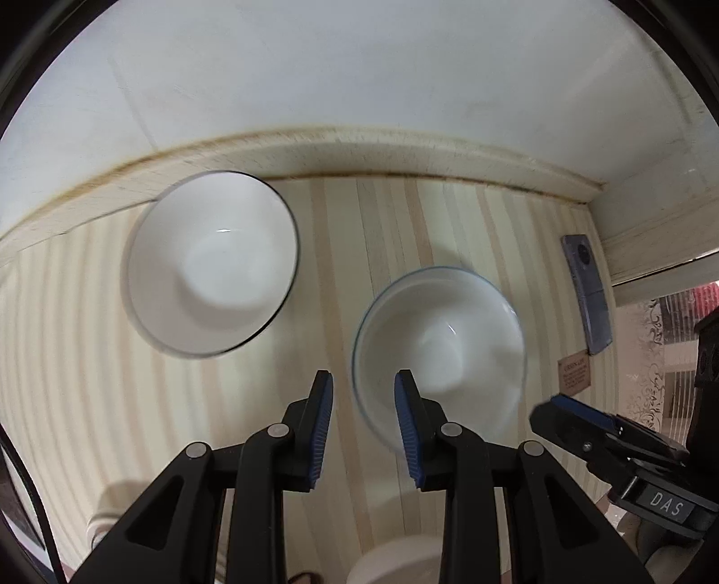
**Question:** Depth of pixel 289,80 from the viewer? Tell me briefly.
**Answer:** Roughly 135 millimeters.

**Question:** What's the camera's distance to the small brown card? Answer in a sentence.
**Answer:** The depth is 249 millimeters.

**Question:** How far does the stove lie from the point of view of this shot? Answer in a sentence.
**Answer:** No stove in view, so I can't say.

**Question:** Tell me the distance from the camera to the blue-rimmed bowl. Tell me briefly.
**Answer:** 169 millimeters from the camera.

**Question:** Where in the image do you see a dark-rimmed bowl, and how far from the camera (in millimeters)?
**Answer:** 210,267, 189 millimeters

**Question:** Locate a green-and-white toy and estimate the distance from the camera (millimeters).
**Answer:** No green-and-white toy in view, so I can't say.

